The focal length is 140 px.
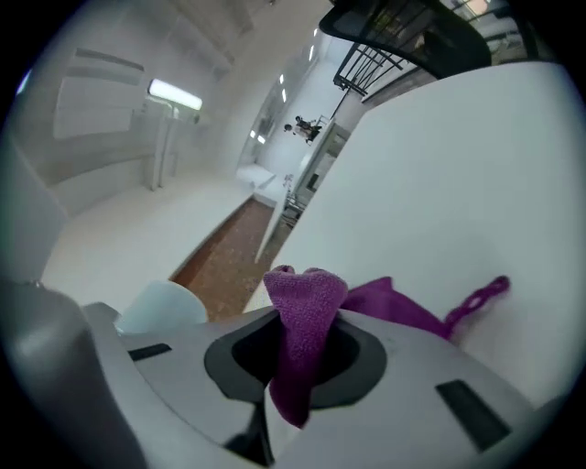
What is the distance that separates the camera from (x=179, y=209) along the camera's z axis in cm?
157.0

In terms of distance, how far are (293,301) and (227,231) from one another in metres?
2.126

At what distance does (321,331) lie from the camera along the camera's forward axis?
7.2 centimetres

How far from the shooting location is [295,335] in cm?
7.3

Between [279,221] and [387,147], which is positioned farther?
[279,221]

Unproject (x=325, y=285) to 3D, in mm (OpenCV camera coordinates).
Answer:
(17, 30, 82)

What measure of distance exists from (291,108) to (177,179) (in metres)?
4.714

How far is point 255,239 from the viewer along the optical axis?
6.982 ft

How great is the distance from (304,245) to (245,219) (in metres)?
2.360

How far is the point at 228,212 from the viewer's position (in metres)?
2.110

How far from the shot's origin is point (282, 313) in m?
0.080

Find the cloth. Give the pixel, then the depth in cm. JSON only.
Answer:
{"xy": [307, 311], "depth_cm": 7.5}

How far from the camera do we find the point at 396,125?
6.04 inches

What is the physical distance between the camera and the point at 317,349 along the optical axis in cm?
7.0

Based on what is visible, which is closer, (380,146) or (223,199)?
(380,146)

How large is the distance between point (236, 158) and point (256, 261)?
2938 mm

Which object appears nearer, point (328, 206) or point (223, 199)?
point (328, 206)

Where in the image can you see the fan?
(161, 308)

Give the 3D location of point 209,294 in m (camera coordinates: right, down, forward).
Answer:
(-0.820, 0.533, 1.104)
